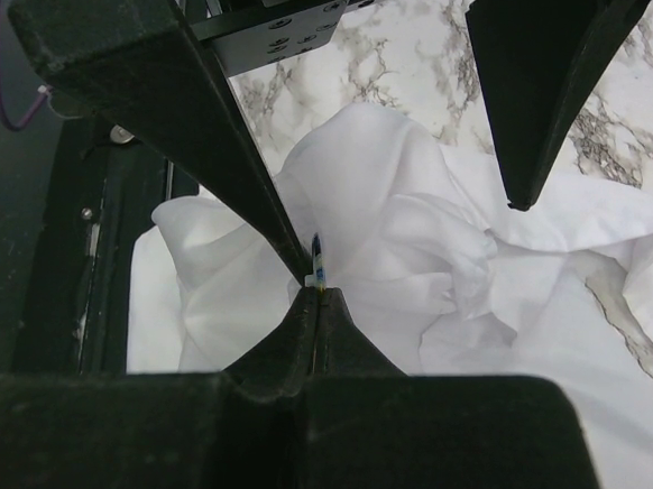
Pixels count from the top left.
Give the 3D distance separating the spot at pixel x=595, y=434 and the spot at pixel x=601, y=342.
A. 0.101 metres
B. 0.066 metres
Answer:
B
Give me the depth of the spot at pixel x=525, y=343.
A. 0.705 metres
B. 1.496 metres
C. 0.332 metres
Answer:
C
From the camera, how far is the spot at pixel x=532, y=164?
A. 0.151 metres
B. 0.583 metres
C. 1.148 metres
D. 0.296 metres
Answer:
A
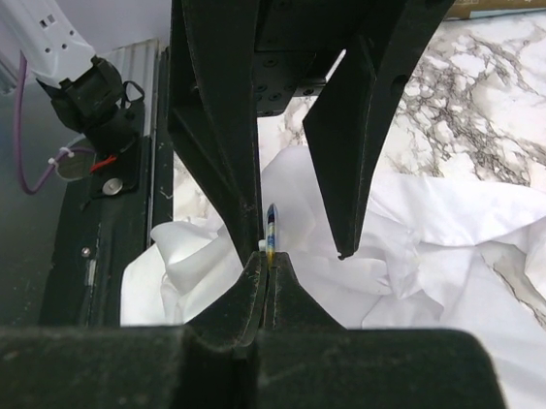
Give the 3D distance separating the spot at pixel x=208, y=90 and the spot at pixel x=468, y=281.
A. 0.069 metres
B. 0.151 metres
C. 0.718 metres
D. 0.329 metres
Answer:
D
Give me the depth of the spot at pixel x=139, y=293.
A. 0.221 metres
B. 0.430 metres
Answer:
B
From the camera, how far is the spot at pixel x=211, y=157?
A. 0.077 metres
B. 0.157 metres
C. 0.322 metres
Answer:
B
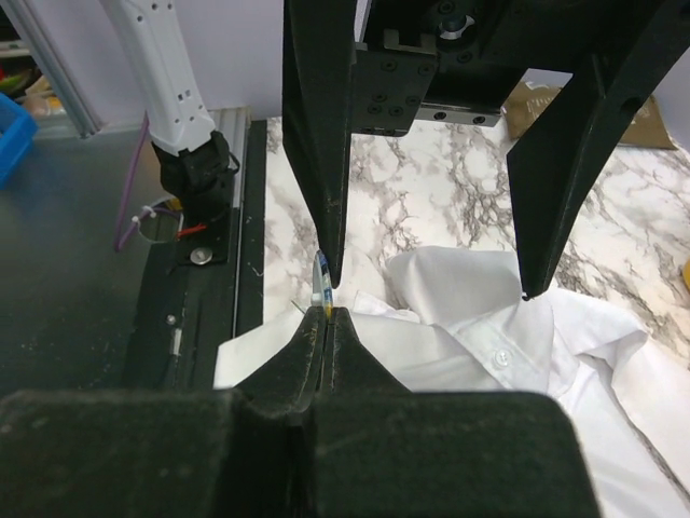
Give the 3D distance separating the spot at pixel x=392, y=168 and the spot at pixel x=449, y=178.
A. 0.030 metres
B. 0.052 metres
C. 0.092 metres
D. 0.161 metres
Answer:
C
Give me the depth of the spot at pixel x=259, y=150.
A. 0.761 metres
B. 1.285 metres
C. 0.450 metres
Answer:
A
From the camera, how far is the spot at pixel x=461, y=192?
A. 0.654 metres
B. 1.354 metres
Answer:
A
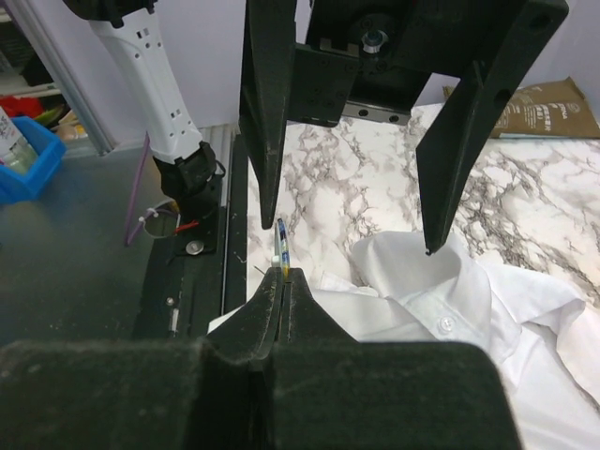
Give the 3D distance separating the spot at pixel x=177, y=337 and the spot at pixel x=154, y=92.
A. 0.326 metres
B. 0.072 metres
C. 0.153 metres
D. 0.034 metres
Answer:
A
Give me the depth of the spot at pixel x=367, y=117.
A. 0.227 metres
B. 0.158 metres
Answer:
A
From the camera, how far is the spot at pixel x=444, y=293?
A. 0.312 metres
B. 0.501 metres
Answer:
A
